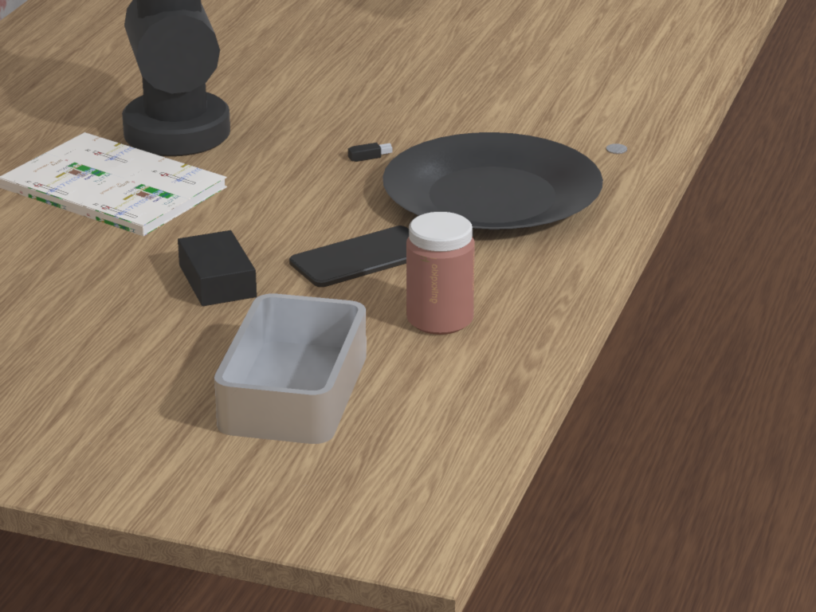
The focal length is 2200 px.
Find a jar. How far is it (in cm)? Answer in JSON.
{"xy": [440, 272], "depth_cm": 223.7}
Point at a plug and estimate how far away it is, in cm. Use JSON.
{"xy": [368, 151], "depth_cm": 263.8}
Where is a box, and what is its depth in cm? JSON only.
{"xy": [217, 268], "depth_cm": 233.5}
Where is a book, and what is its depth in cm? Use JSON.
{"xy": [113, 183], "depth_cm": 256.0}
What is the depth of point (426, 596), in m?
1.895
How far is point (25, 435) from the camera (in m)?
2.113
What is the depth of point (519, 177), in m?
2.593
